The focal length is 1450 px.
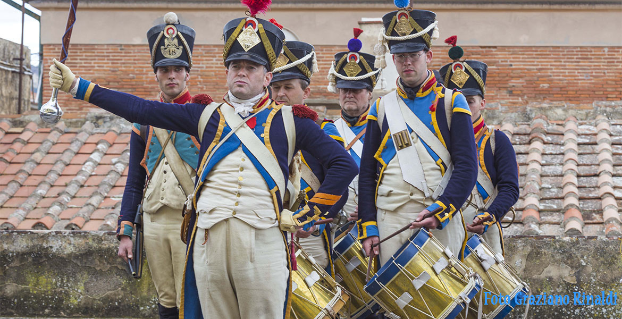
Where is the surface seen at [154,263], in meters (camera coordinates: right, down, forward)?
(-1.03, 0.69, 9.59)

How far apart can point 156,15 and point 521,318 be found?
21022 millimetres

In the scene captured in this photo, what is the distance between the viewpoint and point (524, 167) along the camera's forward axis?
1658 cm

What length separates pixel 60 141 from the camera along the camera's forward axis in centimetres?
1911

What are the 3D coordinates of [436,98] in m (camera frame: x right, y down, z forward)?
(0.80, -0.39, 9.20)

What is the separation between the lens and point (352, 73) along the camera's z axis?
1192 centimetres

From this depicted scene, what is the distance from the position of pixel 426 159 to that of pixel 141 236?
206 centimetres

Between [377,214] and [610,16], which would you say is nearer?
[377,214]

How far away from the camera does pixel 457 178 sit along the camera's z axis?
28.8 ft

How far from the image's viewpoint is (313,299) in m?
8.41

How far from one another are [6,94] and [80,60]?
208 cm

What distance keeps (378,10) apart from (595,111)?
13552 millimetres

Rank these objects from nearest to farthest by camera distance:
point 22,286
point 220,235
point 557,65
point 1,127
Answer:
point 220,235, point 22,286, point 1,127, point 557,65

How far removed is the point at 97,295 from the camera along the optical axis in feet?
45.6

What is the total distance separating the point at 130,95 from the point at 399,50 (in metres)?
2.47

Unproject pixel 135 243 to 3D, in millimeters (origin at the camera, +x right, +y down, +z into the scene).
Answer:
(-1174, 560, 9711)

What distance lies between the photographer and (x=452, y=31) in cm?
3212

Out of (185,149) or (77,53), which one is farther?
(77,53)

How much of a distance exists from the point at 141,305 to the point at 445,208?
583cm

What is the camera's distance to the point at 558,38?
32.0 m

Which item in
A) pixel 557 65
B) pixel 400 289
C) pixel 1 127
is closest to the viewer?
pixel 400 289

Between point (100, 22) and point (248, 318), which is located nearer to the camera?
point (248, 318)

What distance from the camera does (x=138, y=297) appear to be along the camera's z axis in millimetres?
13867
